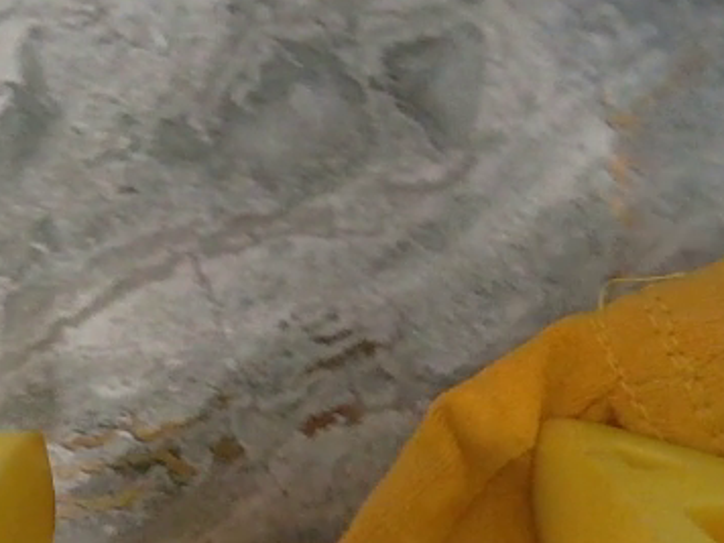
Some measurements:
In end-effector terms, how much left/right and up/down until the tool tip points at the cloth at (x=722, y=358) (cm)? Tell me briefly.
Approximately 4.6 centimeters right and 1.7 centimeters up.
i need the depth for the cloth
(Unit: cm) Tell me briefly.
Its depth is about 8.5 centimeters.
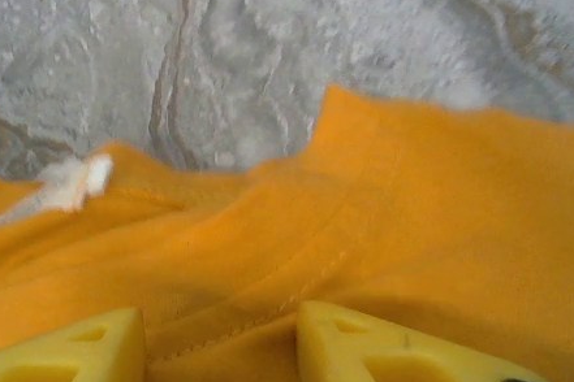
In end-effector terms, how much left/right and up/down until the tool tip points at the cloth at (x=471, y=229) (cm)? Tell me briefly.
Approximately 5.0 centimeters right and 1.3 centimeters up.
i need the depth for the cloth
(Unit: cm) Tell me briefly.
Its depth is about 10.0 centimeters.
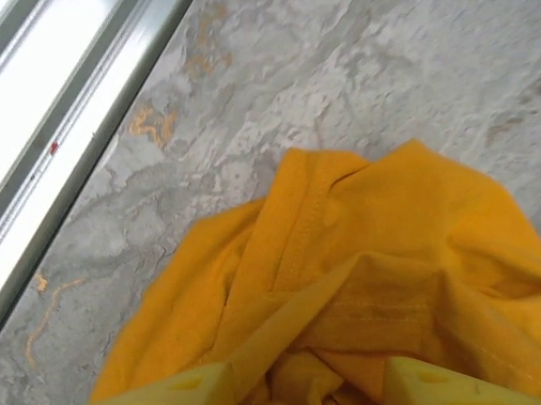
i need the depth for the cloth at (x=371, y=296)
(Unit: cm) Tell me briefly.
Its depth is about 15.0 centimeters.
